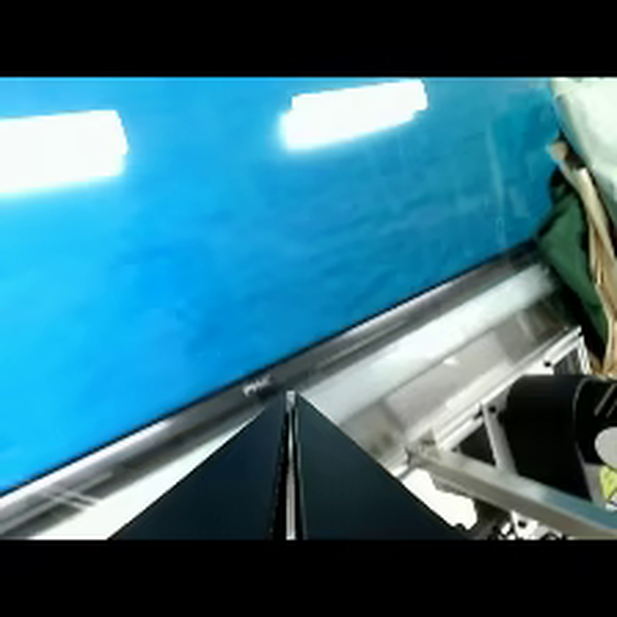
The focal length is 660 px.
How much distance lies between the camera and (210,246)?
486mm

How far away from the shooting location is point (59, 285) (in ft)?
1.341

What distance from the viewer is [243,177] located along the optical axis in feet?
1.670

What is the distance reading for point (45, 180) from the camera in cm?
40.6

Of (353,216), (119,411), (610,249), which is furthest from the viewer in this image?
(610,249)

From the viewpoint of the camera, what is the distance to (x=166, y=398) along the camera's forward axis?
1.488 ft

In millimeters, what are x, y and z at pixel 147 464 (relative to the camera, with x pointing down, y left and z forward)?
(95, 92, 435)

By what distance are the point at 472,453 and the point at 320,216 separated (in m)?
0.276

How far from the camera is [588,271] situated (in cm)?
82.7

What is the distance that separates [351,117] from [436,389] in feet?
0.885

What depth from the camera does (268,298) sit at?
0.520 m

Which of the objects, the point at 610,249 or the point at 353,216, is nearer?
the point at 353,216

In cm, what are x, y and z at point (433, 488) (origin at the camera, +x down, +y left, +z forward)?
(15.5, -13.4, 60.5)

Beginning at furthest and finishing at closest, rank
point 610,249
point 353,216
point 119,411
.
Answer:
point 610,249 > point 353,216 > point 119,411

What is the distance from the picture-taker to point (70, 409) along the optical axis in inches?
16.07

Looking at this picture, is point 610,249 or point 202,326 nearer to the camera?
point 202,326

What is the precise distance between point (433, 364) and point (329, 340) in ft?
0.432

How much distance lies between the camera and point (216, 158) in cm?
49.3

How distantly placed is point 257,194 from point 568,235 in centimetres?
46.1

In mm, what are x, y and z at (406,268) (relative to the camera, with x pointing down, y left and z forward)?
(-49, -114, 637)

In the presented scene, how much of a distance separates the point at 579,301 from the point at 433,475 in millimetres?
434

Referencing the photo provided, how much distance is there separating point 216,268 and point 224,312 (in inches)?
1.30
